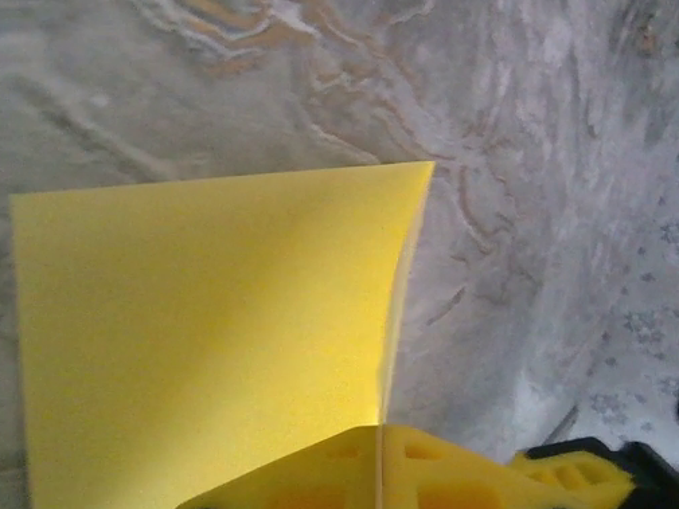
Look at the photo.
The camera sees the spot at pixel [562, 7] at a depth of 158 mm.
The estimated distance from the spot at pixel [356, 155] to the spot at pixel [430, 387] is 112 mm.
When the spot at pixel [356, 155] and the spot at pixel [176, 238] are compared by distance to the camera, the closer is the spot at pixel [176, 238].
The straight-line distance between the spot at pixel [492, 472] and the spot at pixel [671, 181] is 645 mm.
